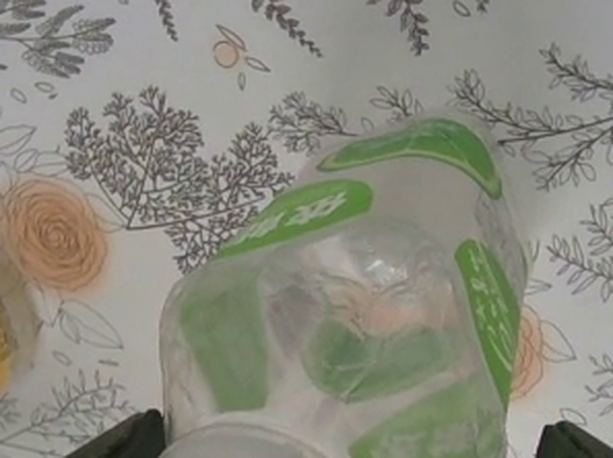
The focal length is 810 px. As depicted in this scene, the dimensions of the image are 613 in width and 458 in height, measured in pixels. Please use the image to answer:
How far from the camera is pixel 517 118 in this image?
0.222 metres

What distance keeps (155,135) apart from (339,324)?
149mm

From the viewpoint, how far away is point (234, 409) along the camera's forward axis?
0.380ft

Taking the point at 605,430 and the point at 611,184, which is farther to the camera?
the point at 605,430

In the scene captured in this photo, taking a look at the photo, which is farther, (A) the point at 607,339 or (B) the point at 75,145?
(B) the point at 75,145

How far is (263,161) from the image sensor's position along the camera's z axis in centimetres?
24.9

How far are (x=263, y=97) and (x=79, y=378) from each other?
0.130m

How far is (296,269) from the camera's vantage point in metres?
0.128

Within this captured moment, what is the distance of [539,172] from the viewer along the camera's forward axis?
22.5 centimetres

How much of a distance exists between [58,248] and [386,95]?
12.6cm

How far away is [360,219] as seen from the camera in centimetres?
13.4

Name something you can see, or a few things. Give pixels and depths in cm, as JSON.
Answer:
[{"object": "squat green-tinted bottle", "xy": [366, 320], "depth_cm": 12.4}]

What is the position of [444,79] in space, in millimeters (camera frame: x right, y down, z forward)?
(38, -40, 225)

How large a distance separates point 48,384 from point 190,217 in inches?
3.76

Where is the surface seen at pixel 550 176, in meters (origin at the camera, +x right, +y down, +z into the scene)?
(0.068, -0.015, 0.225)

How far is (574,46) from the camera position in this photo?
21.2 cm

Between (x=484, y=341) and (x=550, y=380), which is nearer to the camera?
(x=484, y=341)

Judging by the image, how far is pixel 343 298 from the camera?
12.5 cm
